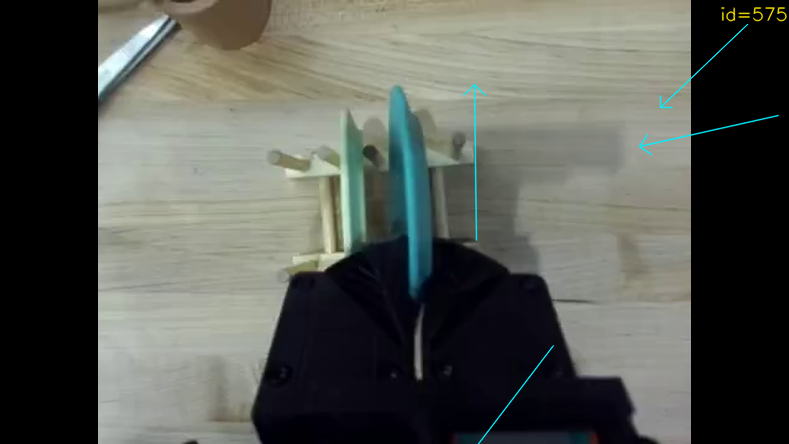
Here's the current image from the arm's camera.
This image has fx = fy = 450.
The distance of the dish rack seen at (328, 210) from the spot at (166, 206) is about 11.9 cm.
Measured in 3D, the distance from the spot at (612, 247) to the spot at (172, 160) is 31.2 cm.
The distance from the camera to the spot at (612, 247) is 29.9 cm.
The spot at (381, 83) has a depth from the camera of 31.3 cm.
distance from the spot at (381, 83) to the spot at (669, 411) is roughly 29.7 cm
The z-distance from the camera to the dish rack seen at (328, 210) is 30.9 cm.
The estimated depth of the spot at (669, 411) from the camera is 29.8 cm.
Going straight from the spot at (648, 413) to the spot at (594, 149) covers 18.2 cm.
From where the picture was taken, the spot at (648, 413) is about 29.9 cm away.
